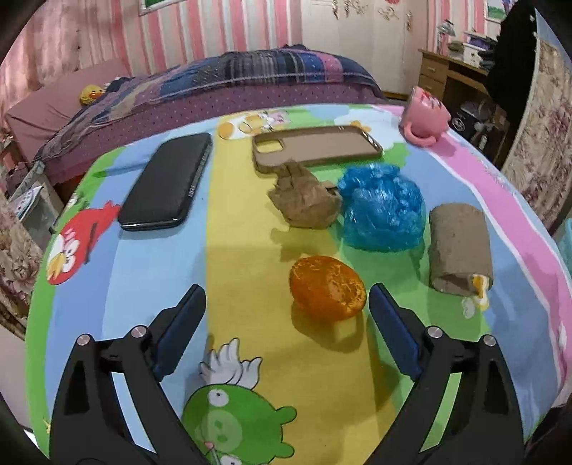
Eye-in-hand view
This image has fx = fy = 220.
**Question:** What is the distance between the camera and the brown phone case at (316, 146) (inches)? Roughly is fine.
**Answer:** Somewhere near 10in.

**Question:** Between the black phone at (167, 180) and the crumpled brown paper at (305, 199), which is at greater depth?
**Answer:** The black phone is more distant.

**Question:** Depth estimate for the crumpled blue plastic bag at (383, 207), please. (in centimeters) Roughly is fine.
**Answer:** It's roughly 13cm from the lens.

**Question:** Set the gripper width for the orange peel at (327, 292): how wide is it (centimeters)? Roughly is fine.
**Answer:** About 4cm, judging by the image.

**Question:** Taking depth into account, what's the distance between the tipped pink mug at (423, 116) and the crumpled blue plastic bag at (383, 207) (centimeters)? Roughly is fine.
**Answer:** Estimated: 24cm.

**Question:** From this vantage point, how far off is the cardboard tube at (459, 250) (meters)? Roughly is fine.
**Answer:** Somewhere near 0.11m.

